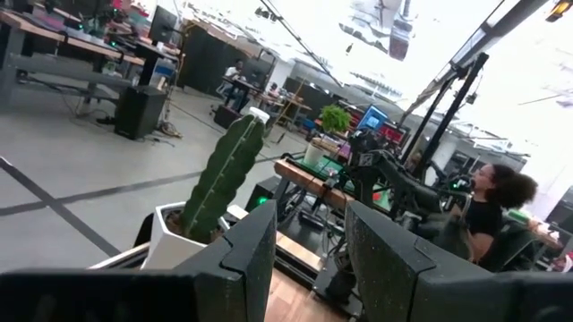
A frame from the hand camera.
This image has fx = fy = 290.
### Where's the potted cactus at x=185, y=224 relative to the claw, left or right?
I'd say left.

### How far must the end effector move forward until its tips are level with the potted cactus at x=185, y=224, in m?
That'd be 0.325 metres.

